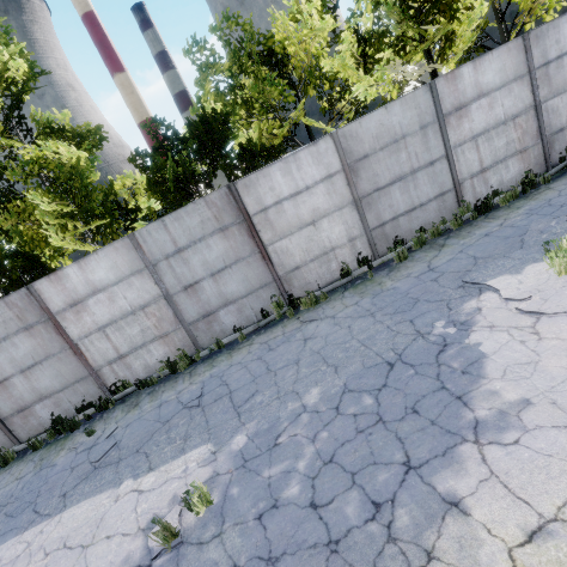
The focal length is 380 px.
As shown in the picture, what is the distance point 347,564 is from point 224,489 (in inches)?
91.5

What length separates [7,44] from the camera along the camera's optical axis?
10663 millimetres

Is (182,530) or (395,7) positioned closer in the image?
(182,530)

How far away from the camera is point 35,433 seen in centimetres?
1046

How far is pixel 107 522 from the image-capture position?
5.89m

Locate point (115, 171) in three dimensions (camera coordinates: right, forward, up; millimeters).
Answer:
(-30359, 70453, 19794)

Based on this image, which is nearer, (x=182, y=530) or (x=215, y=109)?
(x=182, y=530)

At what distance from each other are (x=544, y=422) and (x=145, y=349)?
9352mm

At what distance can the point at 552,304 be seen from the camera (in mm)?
6125

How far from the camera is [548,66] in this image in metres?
11.2

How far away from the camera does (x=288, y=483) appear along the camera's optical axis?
505cm

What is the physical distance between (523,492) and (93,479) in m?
7.35

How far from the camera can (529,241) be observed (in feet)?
27.6

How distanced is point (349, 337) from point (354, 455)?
3.20 m

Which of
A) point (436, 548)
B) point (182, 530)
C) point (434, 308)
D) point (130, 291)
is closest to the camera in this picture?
point (436, 548)

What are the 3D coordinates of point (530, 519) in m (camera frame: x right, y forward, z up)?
(2.31, 3.44, -2.22)

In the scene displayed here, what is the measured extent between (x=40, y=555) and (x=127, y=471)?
1748mm

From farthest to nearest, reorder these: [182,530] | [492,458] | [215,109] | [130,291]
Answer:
[215,109] > [130,291] > [182,530] > [492,458]

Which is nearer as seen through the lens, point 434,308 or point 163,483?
point 163,483

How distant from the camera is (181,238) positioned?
33.3 ft

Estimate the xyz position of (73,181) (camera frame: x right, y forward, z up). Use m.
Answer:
(-5.42, 10.04, 2.59)

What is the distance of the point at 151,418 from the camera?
8.53 metres

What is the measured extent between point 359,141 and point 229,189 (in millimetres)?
3636
